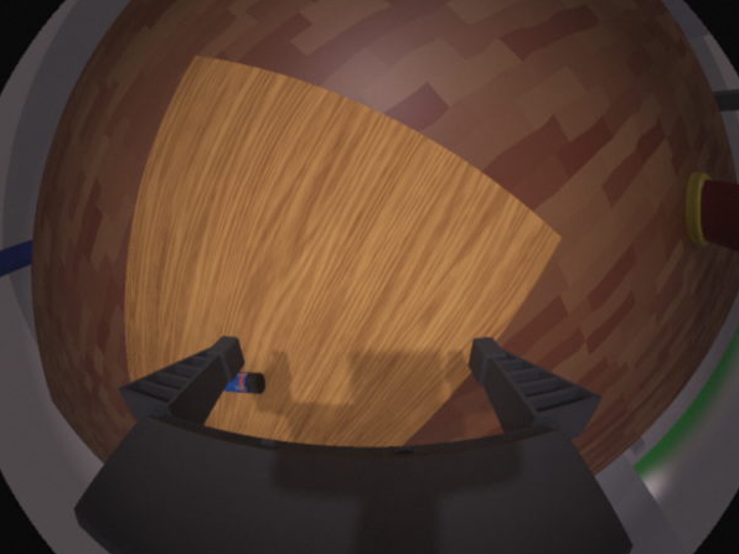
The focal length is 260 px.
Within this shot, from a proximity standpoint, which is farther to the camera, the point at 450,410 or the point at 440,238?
the point at 450,410

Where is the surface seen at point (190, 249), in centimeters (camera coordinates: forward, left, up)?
(16.6, 13.7, 2.1)

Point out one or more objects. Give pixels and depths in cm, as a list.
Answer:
- marker (247, 383): 17.8 cm

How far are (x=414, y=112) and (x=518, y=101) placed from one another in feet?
0.247

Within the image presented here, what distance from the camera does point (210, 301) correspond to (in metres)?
0.177

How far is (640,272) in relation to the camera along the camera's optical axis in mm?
153

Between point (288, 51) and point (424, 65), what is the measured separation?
0.092 meters

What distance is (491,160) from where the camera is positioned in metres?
0.141

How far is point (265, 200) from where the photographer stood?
0.154 metres

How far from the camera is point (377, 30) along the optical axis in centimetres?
11.8

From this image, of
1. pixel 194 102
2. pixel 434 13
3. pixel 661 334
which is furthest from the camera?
pixel 661 334

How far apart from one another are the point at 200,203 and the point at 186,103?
0.279 ft

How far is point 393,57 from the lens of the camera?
125mm

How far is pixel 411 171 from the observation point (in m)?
0.146

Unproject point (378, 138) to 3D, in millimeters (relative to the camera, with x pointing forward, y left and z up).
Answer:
(141, -5, 83)

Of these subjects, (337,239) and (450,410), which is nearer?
(337,239)

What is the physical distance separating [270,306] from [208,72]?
189mm

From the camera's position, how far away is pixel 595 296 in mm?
162
